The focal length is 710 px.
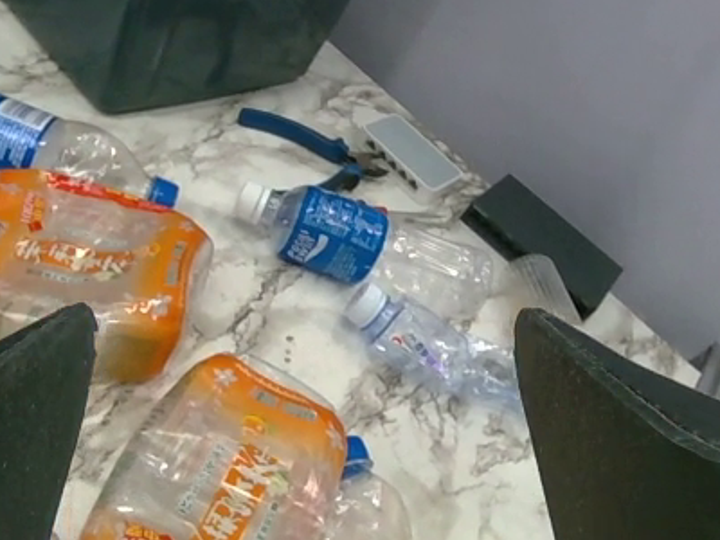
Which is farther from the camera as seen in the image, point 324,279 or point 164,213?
point 324,279

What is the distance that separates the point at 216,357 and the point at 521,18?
0.538 meters

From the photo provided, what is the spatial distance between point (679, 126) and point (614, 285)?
191mm

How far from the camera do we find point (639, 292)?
79.1 cm

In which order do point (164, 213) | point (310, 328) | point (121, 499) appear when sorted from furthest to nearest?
point (310, 328) → point (164, 213) → point (121, 499)

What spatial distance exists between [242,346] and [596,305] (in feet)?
1.201

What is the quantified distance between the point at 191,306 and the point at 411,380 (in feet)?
0.653

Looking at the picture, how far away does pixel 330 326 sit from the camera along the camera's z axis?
0.544 metres

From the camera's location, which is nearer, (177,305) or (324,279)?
(177,305)

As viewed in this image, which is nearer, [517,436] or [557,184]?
[517,436]

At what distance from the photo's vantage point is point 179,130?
2.015 ft

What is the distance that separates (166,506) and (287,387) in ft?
0.302

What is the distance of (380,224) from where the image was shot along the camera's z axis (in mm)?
550

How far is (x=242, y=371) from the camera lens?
39.5 centimetres

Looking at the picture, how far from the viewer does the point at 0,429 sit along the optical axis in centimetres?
10.7

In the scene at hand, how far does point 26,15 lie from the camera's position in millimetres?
597

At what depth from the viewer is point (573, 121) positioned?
758 millimetres

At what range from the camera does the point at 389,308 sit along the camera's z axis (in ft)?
1.735

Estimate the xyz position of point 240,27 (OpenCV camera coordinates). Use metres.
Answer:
(-0.103, -0.207, 0.591)

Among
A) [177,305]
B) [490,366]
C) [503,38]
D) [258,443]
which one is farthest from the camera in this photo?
[503,38]

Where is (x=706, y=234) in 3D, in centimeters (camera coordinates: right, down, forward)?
(35.2, -3.6, 72.6)

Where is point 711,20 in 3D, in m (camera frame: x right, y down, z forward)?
(0.325, -0.231, 0.648)

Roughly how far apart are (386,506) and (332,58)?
55.3 centimetres
